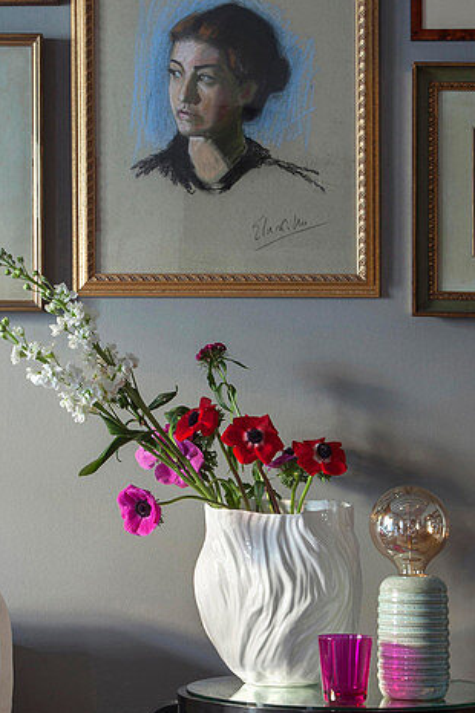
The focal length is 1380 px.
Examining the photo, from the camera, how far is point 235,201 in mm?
2619

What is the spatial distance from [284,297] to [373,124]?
1.18ft

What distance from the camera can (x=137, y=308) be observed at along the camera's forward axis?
2.61 meters

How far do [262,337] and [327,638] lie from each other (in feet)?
2.27

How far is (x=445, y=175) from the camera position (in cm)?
263

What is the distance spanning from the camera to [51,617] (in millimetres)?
2566

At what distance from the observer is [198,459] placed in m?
2.30

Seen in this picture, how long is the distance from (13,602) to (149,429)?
1.45ft

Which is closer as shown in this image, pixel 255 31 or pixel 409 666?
pixel 409 666

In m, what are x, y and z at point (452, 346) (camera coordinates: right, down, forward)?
(0.40, -0.02, 2.62)

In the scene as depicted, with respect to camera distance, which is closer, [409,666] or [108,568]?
[409,666]

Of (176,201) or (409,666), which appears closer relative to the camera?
(409,666)

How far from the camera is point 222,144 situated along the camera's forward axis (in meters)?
2.63

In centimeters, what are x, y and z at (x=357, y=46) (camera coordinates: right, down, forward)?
(22, -57, 265)

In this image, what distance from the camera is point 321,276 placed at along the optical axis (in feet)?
8.55

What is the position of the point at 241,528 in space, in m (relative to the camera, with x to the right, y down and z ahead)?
(0.01, 0.28, 2.25)

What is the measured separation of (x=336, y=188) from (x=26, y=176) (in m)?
0.58

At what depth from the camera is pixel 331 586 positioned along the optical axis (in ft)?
7.31

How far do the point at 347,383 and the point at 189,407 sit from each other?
301mm

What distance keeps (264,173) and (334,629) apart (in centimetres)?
88

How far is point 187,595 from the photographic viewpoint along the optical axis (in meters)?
2.58
